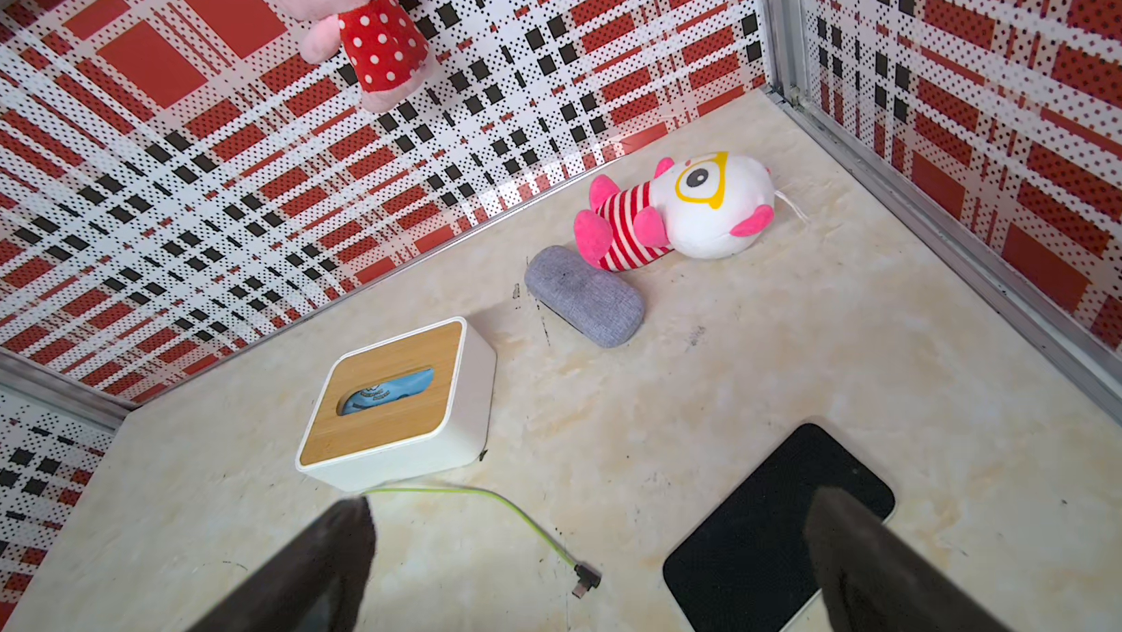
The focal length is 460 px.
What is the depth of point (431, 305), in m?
0.61
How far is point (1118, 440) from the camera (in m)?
0.26
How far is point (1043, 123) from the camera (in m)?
0.31
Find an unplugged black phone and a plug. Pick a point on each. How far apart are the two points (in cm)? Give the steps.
Unplugged black phone: at (738, 572), depth ≈ 29.3 cm
Plug: at (587, 578), depth ≈ 32.9 cm
Offset across the image ≈ 9.9 cm
Depth offset = 32.9 − 29.3 = 3.6 cm
Distance = √(offset across the image² + depth offset²) = √(9.9² + 3.6²) = 10.5 cm
